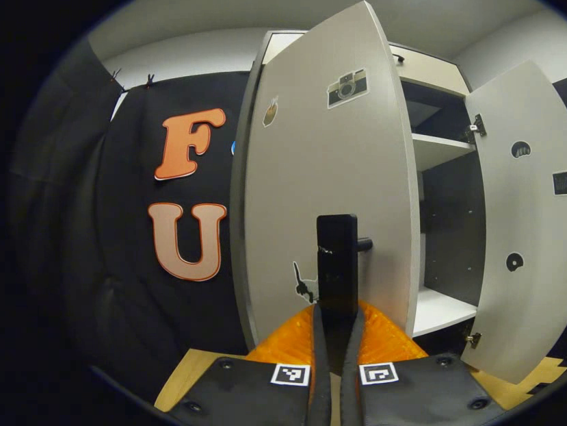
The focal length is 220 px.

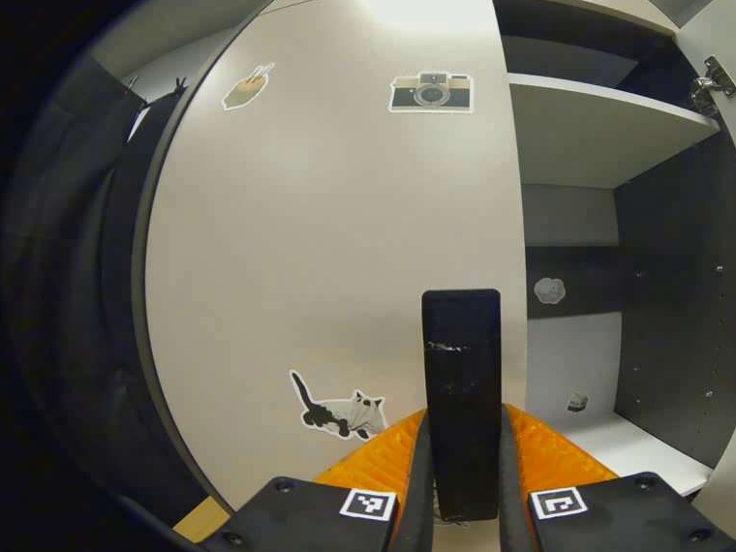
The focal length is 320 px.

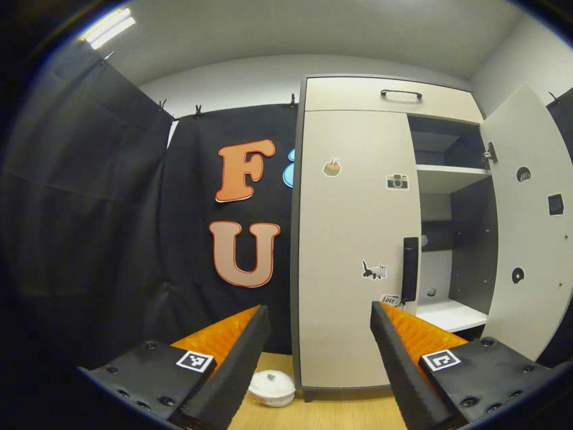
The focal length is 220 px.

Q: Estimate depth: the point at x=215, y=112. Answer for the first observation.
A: The depth is 74.1 centimeters.
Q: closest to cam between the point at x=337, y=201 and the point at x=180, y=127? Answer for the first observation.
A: Should be the point at x=337, y=201.
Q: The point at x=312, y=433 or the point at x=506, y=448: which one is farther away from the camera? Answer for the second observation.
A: The point at x=312, y=433 is the more distant one.
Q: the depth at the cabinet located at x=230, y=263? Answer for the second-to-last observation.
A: I'd say 18.5 centimeters.
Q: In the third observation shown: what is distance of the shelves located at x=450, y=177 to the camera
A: Around 45.3 centimeters.
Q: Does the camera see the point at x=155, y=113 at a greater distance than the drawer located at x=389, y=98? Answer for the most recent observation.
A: yes
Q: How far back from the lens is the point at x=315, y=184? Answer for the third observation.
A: Approximately 46.1 centimeters.
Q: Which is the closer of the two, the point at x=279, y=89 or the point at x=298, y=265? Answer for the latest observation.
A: Going with the point at x=298, y=265.
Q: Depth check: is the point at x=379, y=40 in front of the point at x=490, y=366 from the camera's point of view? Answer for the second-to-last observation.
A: no
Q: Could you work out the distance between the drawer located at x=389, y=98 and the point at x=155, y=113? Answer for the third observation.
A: Somewhere around 106.1 centimeters.
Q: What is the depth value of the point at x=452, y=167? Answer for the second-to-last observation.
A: 15.5 centimeters, roughly.
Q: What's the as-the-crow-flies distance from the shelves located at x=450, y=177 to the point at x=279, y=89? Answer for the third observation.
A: 168.3 centimeters or so.
